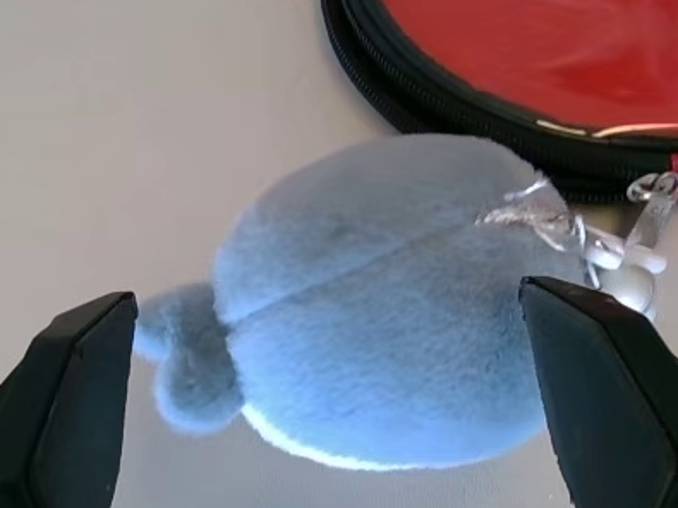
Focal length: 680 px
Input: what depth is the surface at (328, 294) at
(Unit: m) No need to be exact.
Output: 0.14 m.
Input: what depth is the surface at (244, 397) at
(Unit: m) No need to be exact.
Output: 0.14 m.
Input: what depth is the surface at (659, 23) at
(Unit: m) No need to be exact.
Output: 0.22 m.
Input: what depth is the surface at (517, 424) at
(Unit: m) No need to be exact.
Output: 0.14 m.
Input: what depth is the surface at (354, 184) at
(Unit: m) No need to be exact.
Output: 0.14 m.
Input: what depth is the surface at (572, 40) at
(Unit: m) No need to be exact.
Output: 0.22 m.
